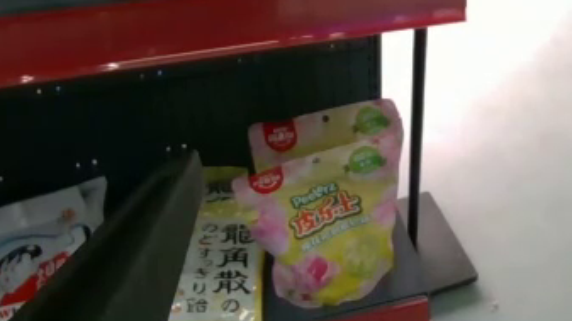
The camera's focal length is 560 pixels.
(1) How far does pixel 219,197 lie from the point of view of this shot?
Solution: 787 mm
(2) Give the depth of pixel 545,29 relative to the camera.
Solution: 2111 mm
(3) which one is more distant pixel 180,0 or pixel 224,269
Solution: pixel 224,269
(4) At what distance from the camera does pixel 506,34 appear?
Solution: 2107 mm
